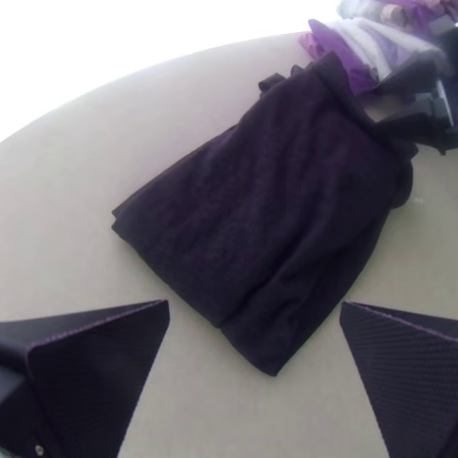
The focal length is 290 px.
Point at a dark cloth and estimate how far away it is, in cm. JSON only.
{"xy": [253, 225], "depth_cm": 20.9}
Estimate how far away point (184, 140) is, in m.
0.270
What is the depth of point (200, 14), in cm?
38.5
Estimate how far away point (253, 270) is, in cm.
19.7
